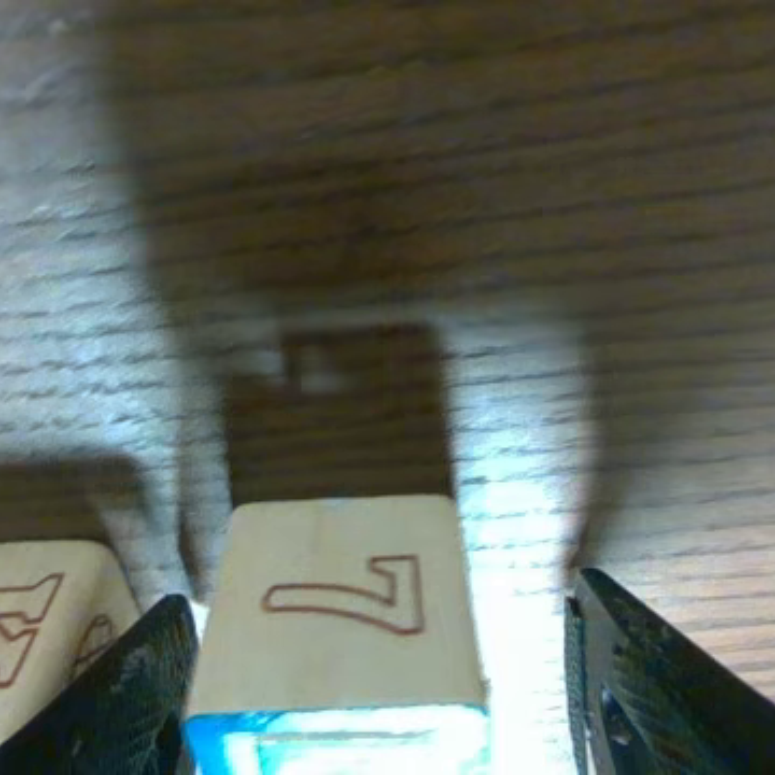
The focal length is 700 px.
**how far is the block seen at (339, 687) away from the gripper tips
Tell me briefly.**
0.027 meters away.

